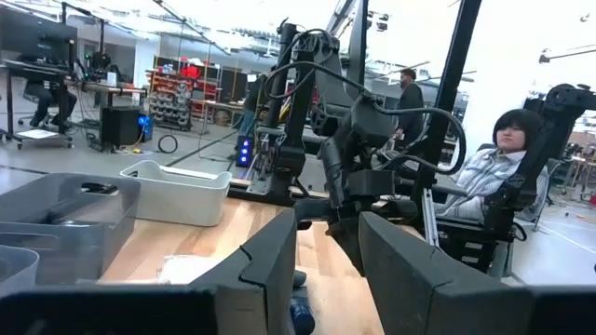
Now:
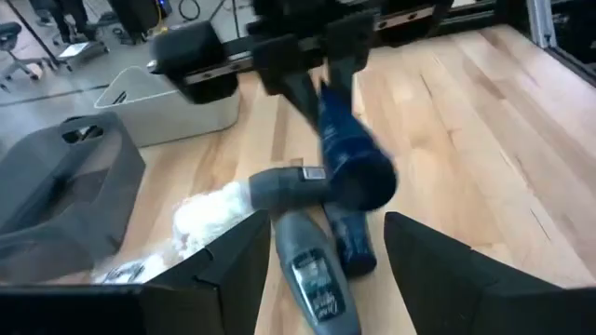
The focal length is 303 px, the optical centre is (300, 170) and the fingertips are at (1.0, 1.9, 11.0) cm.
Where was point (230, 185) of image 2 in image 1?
[209, 258]
